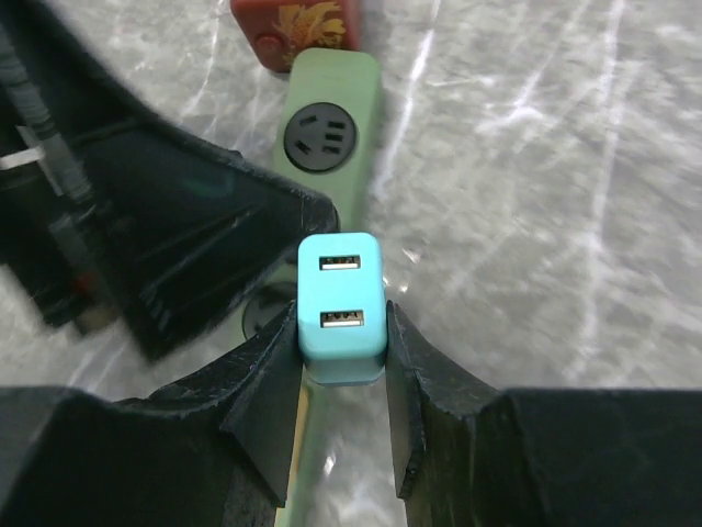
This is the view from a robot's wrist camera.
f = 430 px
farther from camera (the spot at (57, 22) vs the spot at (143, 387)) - the spot at (143, 387)
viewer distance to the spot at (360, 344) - 10.5 centimeters
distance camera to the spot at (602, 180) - 21.9 centimeters
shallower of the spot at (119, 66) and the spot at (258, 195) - the spot at (258, 195)
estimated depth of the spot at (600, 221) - 21.6 centimeters
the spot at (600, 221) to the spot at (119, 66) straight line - 29.3 centimeters
